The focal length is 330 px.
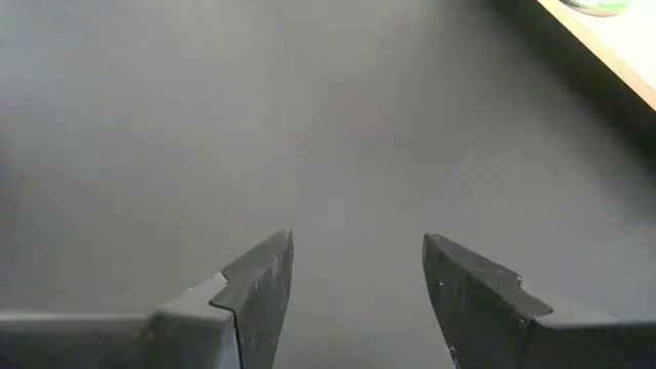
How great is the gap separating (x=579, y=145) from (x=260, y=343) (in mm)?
328

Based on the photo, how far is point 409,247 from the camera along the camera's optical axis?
23.6 centimetres

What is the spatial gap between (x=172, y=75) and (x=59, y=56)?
101 millimetres

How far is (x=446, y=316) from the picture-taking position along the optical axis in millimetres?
88

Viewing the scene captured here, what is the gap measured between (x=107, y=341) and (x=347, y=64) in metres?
0.31

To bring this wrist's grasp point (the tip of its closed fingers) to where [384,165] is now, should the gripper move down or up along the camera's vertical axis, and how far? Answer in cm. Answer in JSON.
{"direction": "up", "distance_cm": 3.6}

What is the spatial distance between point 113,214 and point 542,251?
31.1cm

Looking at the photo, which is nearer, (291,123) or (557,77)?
(291,123)

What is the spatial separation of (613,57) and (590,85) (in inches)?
1.69

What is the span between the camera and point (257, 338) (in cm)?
7.1

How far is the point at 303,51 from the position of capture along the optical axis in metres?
0.31

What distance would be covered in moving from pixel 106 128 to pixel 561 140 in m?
0.38

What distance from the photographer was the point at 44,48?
0.29m

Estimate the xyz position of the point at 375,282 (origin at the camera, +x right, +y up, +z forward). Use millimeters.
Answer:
(31, -64, 224)

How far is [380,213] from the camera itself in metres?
0.25

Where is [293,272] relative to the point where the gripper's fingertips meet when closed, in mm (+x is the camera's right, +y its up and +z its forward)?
(-35, -38, 114)

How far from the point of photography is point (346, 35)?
32.6 centimetres

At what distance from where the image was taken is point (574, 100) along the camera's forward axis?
312mm

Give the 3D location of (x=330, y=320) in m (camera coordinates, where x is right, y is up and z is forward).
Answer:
(0.000, -0.085, 0.211)

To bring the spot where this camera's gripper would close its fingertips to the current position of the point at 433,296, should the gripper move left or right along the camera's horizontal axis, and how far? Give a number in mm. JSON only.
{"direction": "right", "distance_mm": 19}

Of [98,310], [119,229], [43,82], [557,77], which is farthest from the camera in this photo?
[557,77]

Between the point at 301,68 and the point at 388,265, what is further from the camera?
the point at 301,68

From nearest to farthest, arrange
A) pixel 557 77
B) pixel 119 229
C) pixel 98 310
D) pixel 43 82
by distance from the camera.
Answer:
pixel 98 310 < pixel 119 229 < pixel 43 82 < pixel 557 77

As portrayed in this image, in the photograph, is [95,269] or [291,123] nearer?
[95,269]

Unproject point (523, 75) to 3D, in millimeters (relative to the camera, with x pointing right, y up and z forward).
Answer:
(189, 110, 322)

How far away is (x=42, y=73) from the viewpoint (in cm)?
27.8

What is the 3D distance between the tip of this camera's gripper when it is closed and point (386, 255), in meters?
0.13
